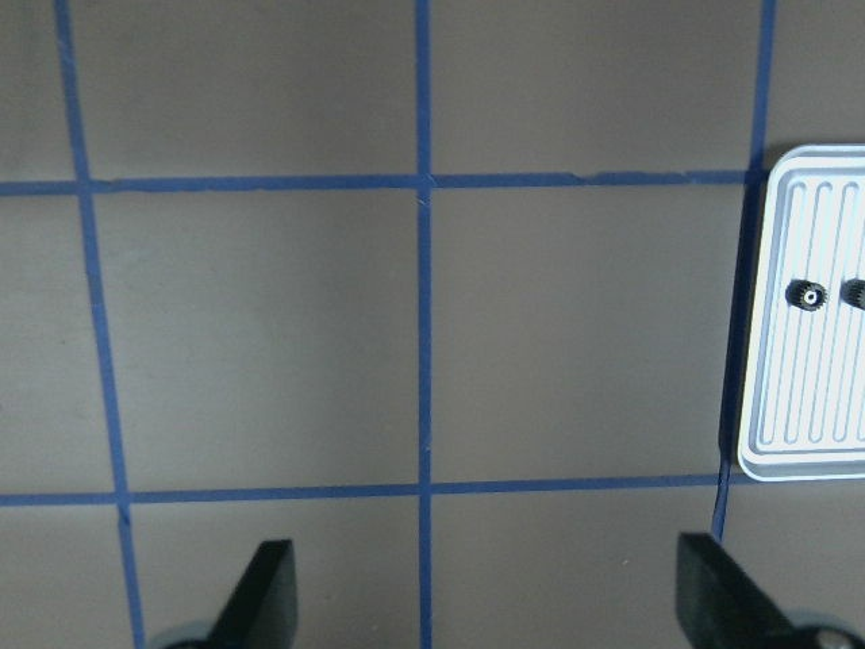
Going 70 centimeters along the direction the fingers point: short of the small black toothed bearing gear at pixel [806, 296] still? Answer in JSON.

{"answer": false}

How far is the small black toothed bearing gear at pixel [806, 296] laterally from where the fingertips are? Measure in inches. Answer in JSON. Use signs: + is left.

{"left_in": -10.3}

